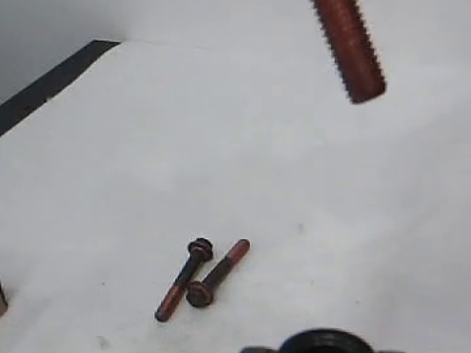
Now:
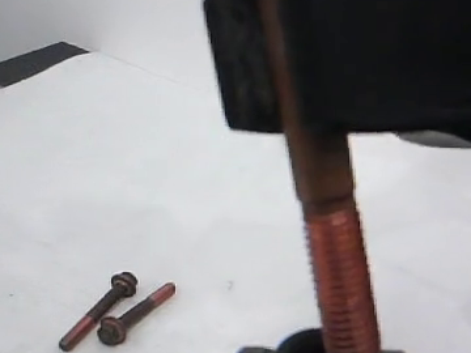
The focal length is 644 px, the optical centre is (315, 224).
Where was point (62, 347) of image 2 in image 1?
[158, 318]
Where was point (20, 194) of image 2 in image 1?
[89, 191]
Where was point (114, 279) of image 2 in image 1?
[190, 246]
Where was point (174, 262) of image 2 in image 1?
[243, 218]
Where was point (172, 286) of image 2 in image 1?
[245, 242]
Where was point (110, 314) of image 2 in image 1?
[195, 279]
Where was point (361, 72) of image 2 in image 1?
moved
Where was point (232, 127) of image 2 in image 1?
moved
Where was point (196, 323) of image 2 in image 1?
[277, 270]
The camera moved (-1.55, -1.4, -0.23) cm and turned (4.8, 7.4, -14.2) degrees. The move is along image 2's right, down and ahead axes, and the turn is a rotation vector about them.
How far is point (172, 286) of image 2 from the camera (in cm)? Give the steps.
Same point in image 1: (245, 242)
Lens distortion: small
Corrected for the turn = (245, 242) rotated by (-4.8, -7.4, 14.2) degrees = (150, 268)
Shift in x = 150 - 172 = -22 px
Pixels from centre = 150 - 315 = -165 px
Depth = (focal length * move right - pixels from centre * move ahead) / shift = (644 * (-1.55) - (-165) * (-0.23)) / (-22) = (-998.2 - 37.95) / (-22) = -1036.15 / (-22) = 47.1 cm
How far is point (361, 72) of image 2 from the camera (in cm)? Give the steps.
Same point in image 1: it moved, so can't triangulate
Depth by eye ≈ 8.6 cm
